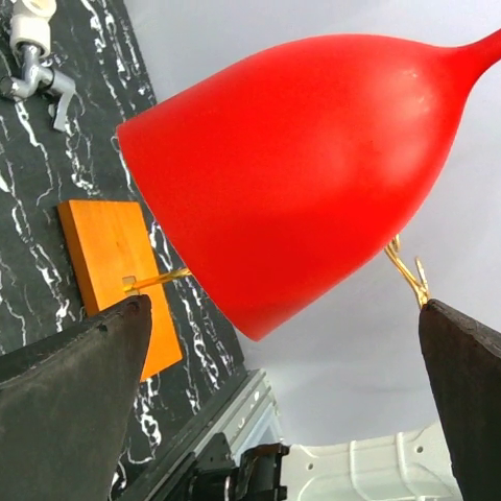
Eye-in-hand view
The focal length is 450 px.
**Question:** How far the fingers are from the red bowl located at <305, 176>? Round it. Use a full sentence.
**Answer:** The gap between the jaw tips and the red bowl located at <305, 176> is about 5 cm.

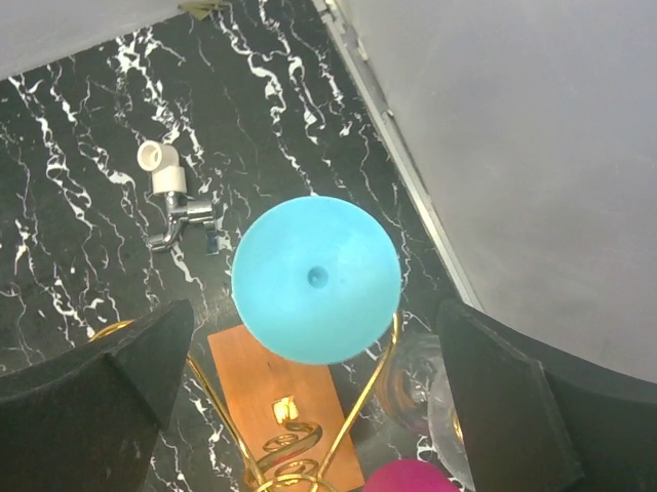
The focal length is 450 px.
**Question:** How far the fingers are from the small tap fitting located at <171, 200>? Round it. Use a full sentence.
**Answer:** The gap between the jaw tips and the small tap fitting located at <171, 200> is about 41 cm.

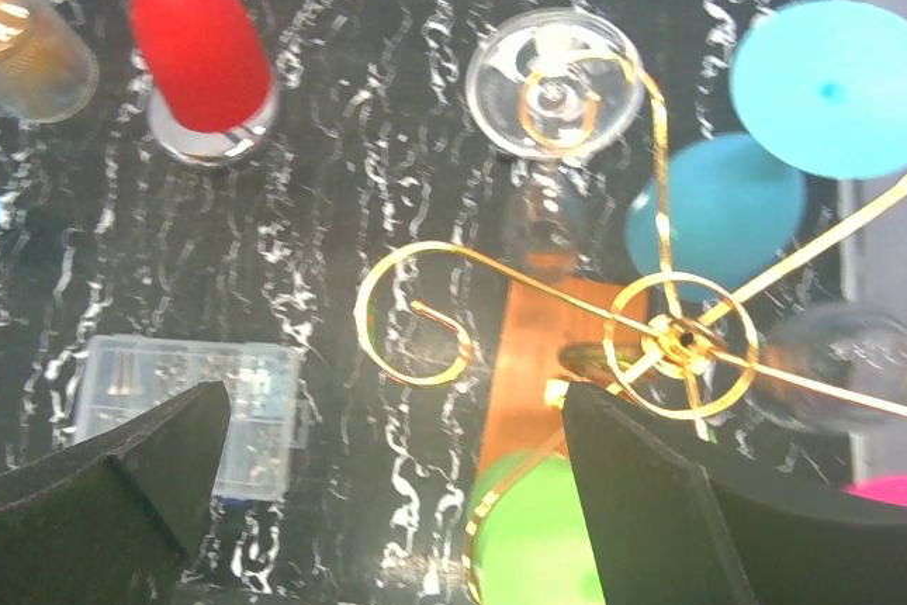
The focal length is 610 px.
**Question:** How far the fingers are from the gold rack located at <679, 338>? Round it. Use a full sentence.
**Answer:** The gap between the jaw tips and the gold rack located at <679, 338> is about 14 cm.

